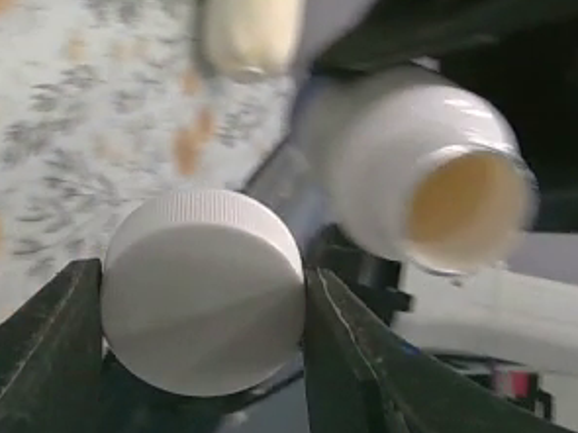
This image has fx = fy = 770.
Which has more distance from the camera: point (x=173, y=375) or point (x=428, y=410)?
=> Point (x=173, y=375)
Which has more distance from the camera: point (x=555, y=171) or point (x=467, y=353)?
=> Point (x=467, y=353)
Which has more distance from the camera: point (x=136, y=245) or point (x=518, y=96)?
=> Point (x=518, y=96)
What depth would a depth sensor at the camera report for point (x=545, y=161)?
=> 27.1 centimetres
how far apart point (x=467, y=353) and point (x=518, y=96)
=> 31.1 centimetres
